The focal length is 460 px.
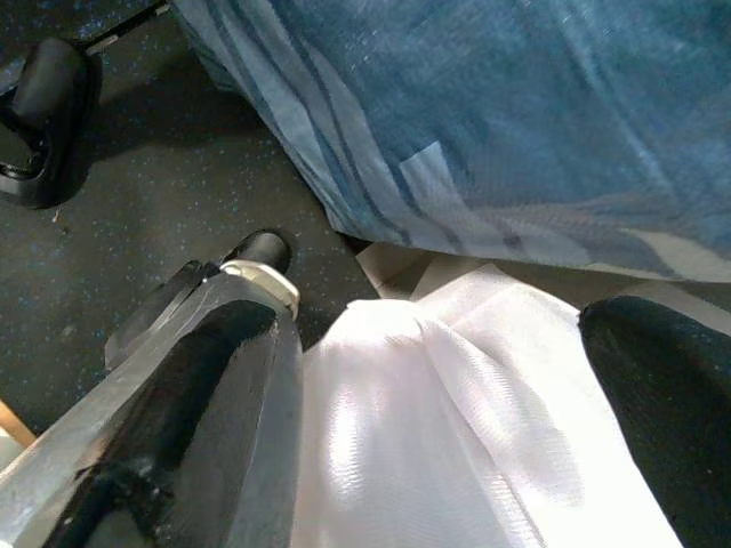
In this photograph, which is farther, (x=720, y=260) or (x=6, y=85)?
(x=6, y=85)

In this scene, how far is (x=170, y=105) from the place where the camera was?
1.862 feet

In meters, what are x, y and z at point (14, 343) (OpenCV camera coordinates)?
(-0.458, 0.096, 0.599)

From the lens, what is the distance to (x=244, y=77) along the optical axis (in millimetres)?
324

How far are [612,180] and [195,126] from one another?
539mm

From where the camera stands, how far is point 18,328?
595 mm

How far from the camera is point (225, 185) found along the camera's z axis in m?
0.594

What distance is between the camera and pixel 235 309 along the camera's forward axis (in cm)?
9.2

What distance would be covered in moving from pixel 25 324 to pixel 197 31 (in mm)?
474

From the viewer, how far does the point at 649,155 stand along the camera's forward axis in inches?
5.21

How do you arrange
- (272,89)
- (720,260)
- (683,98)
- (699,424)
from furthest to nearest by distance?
(272,89) > (720,260) > (683,98) > (699,424)

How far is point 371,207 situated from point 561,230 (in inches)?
5.64

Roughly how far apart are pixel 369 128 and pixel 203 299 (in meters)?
0.119

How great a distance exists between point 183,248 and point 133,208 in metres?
0.078

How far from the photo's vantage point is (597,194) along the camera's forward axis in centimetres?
15.8

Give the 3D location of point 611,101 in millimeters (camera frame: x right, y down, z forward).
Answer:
(68, -46, 126)

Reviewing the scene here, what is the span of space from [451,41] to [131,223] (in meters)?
0.547

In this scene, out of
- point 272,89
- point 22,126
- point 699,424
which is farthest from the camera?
point 22,126

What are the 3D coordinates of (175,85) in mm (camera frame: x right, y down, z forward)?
(-234, -227, 564)

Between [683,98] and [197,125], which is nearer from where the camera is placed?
[683,98]

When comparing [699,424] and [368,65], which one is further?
[368,65]

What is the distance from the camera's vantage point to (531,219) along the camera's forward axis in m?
0.207

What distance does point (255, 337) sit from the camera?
86mm
